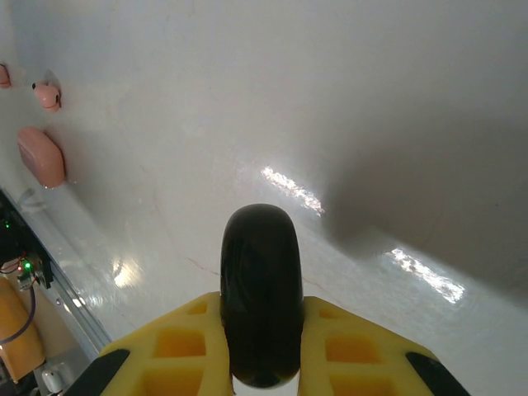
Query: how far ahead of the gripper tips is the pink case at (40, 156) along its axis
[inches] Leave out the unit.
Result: 7.5
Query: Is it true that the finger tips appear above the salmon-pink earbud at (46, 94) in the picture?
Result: no
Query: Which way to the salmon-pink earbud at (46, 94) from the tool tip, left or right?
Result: left
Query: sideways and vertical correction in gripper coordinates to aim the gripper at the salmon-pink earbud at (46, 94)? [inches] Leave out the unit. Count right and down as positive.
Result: [-6.5, -1.3]
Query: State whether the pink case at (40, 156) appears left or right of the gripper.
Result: left
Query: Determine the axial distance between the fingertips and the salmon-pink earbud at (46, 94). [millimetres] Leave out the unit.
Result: 179
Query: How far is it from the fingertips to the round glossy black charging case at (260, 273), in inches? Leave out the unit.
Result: 1.0
